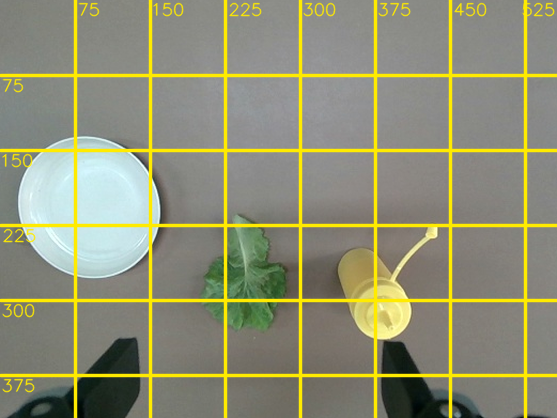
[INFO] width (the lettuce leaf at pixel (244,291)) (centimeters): 11.1
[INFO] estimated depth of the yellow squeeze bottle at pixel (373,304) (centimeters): 43.2
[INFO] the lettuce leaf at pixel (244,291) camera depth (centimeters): 58.8
